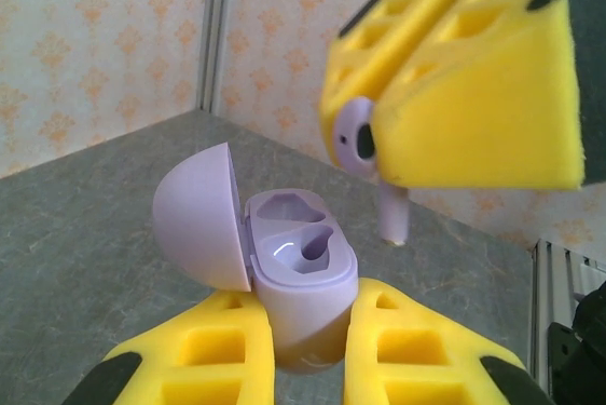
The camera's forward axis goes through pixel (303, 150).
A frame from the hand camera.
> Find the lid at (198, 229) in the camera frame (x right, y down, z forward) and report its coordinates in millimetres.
(-20, 15, 80)
